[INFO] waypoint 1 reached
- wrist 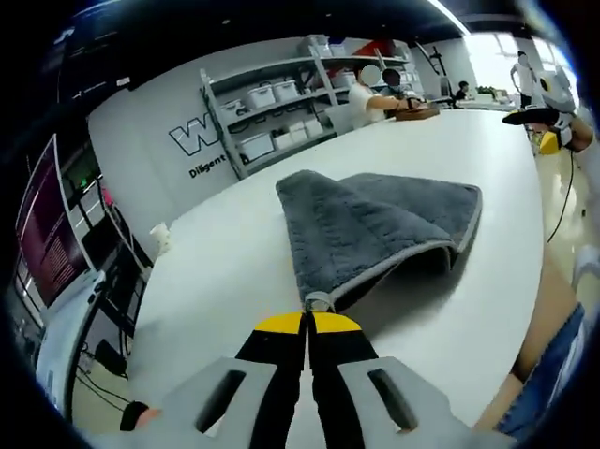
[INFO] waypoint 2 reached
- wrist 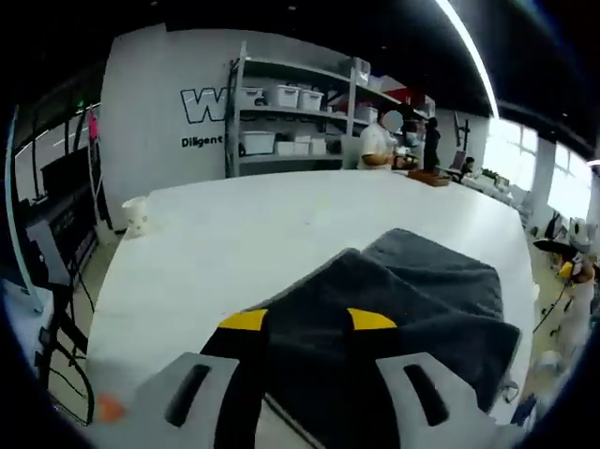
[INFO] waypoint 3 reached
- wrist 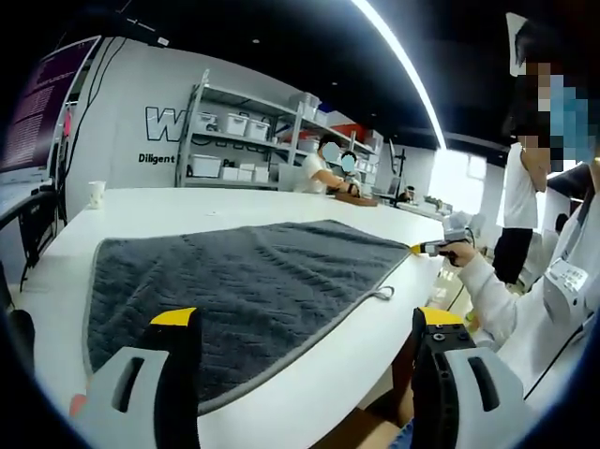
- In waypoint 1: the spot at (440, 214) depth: 0.22 m
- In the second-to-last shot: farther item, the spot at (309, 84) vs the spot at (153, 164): The spot at (309, 84)
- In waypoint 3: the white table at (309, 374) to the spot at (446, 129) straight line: 5.97 m
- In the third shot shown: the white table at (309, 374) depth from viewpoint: 0.14 m
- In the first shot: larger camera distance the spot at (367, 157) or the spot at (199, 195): The spot at (199, 195)
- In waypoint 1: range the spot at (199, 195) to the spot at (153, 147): 0.96 m
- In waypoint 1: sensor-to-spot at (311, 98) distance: 2.80 m
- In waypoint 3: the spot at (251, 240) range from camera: 0.41 m
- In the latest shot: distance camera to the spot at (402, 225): 0.96 m
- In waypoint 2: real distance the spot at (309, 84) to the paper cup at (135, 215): 3.05 m
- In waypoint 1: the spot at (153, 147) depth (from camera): 1.90 m
